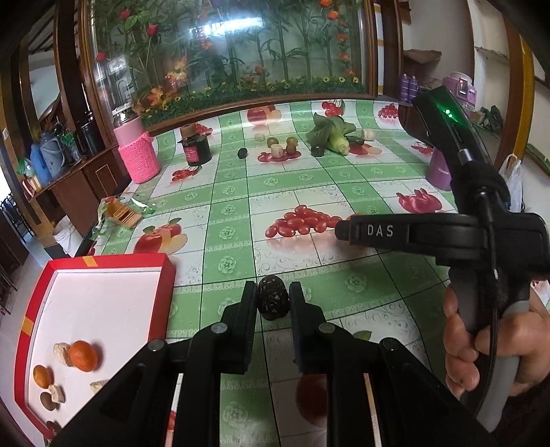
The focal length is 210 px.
**Question:** The spot at (257, 129) closer than the spot at (189, 267)? Yes or no?
**Answer:** no

**Question:** please estimate depth for the spot at (314, 162)
[millimetres] A rough figure will do.
**Answer:** 372 mm

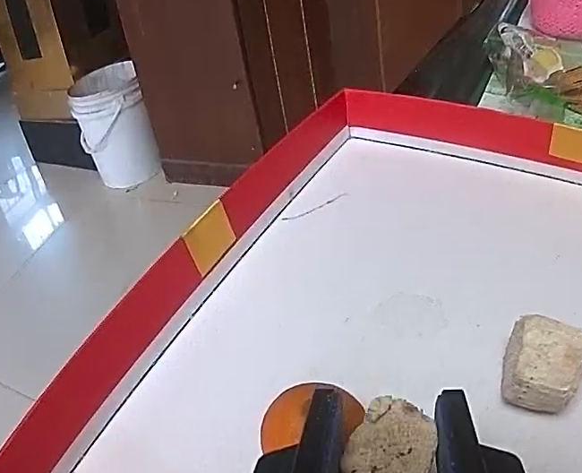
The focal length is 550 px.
**Question:** The spot at (226, 18) closer than the spot at (99, 128)? Yes or no?
**Answer:** yes

**Question:** please estimate depth for the spot at (72, 70)
[millimetres] A rough figure will do.
**Answer:** 1825 mm

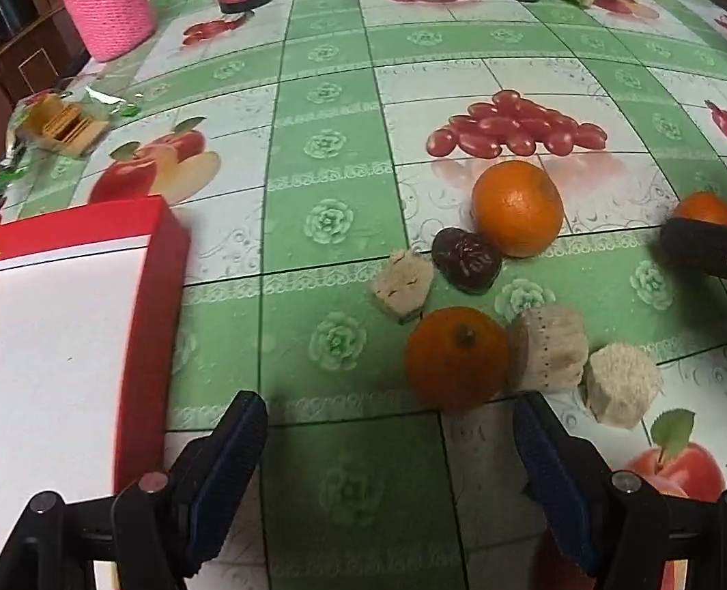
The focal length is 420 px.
**Question:** The spot at (503, 267) closer than the spot at (50, 187)? Yes or no?
**Answer:** yes

**Question:** please estimate depth for the spot at (651, 269)
[millimetres] A rough figure will do.
**Answer:** 140 mm

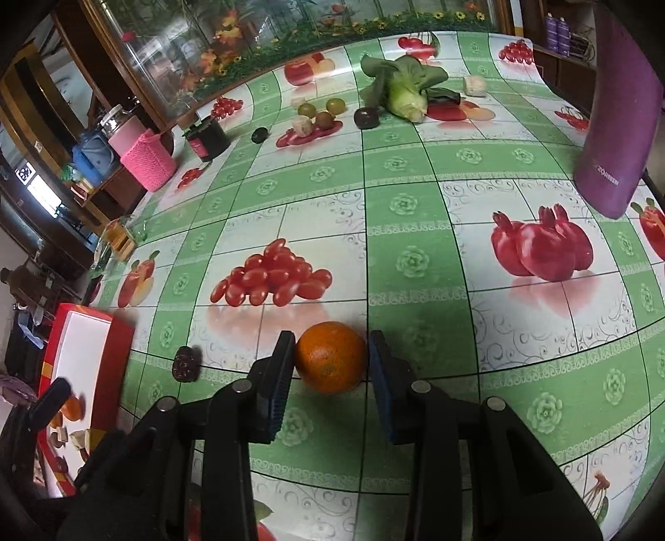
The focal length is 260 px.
**Question:** please estimate depth for the spot at (192, 164)
[millimetres] A rough figure will do.
**Answer:** 366 mm

